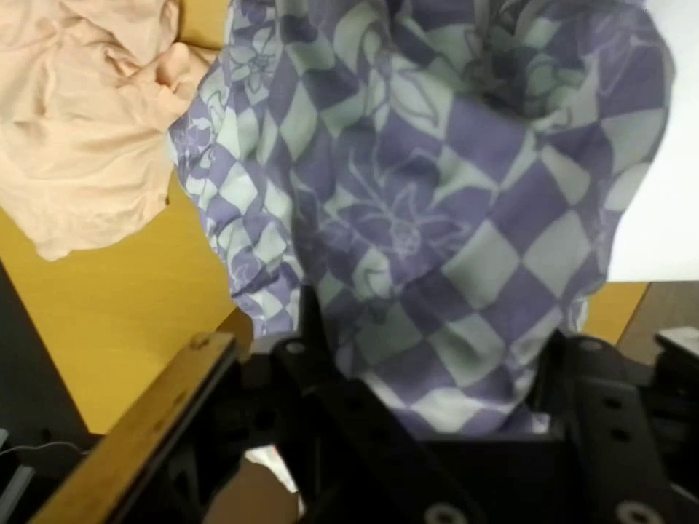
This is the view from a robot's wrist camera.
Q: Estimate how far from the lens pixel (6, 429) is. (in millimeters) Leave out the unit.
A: 2775
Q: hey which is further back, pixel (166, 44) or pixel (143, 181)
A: pixel (143, 181)
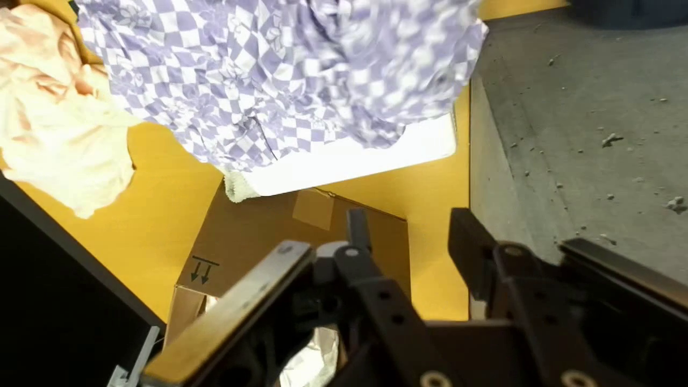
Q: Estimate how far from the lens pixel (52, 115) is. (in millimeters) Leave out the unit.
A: 636
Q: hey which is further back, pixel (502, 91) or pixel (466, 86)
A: pixel (466, 86)
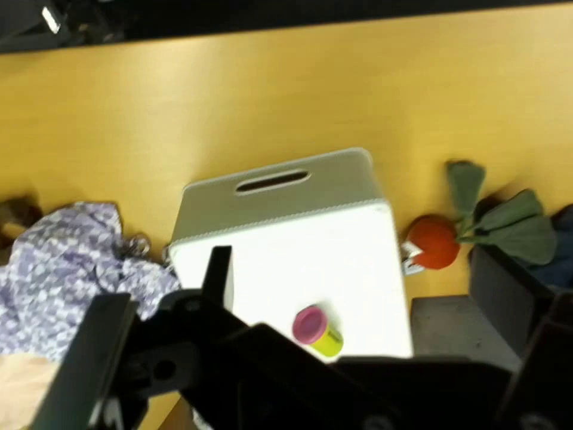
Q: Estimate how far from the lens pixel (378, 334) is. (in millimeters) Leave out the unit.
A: 578
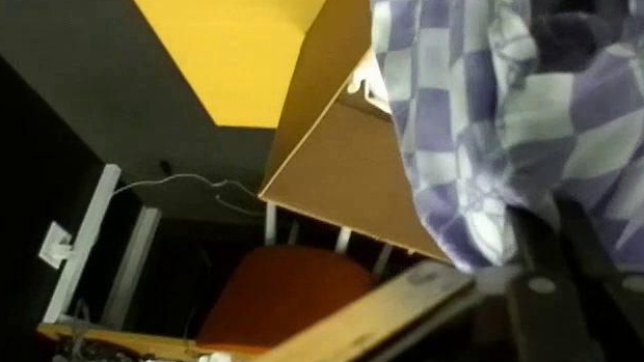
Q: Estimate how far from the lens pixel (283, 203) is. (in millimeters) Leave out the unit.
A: 921
